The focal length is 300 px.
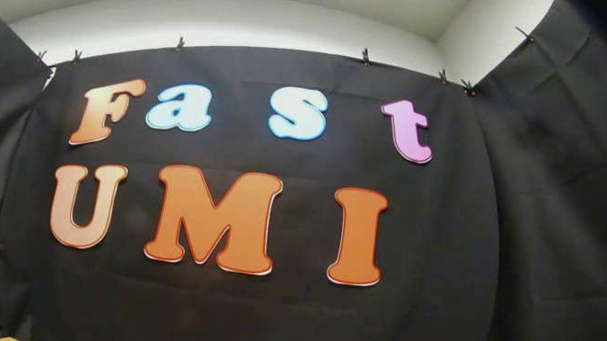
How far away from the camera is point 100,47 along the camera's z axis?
121.1 cm

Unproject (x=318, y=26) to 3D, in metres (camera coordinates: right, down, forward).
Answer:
(0.131, -0.898, 1.459)

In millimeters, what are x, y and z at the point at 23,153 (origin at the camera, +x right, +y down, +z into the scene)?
(-1109, -164, 849)

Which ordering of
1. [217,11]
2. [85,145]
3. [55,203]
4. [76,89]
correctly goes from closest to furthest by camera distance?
[55,203] < [85,145] < [76,89] < [217,11]

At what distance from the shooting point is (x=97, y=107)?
98.0cm

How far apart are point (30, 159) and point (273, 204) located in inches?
39.60

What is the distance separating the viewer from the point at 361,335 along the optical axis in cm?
70.9

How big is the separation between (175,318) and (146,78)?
1025mm

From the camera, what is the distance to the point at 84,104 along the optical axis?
98.9 cm

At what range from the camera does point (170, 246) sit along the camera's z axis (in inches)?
29.88

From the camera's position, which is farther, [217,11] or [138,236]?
[217,11]

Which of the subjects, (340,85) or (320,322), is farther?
(340,85)

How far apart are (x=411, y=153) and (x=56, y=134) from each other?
1.344 m

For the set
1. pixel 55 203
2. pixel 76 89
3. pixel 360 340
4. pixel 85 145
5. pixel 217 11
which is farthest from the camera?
pixel 217 11

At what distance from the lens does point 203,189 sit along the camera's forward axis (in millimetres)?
845

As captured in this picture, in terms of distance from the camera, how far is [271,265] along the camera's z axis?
771 millimetres

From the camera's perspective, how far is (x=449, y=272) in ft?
2.701

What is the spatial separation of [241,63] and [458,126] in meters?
0.876

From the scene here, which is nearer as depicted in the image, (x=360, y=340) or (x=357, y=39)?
(x=360, y=340)

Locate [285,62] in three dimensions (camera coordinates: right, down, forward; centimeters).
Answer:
(-4.6, -49.7, 113.4)

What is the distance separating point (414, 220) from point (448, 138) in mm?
414

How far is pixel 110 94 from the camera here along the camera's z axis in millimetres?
1011

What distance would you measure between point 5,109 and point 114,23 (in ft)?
2.844
